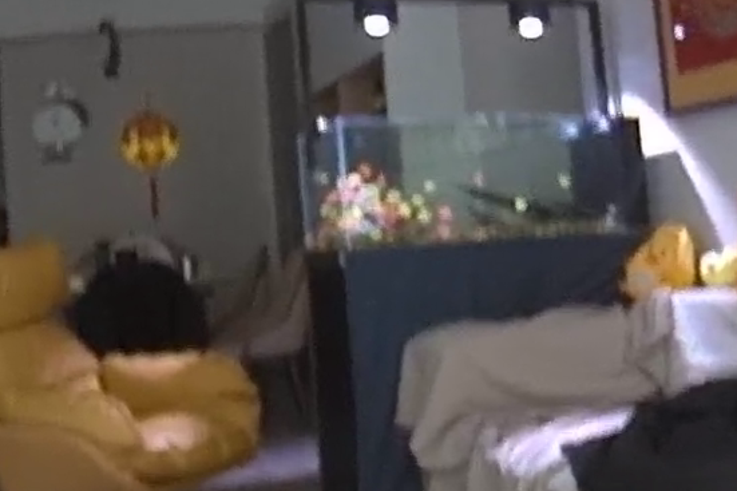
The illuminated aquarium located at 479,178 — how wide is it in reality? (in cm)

36.3 centimeters.

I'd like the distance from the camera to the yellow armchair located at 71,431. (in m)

2.401 meters.

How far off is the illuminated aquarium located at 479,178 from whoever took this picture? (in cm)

286.8 centimeters.

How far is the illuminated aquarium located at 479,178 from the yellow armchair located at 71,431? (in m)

1.365 meters.

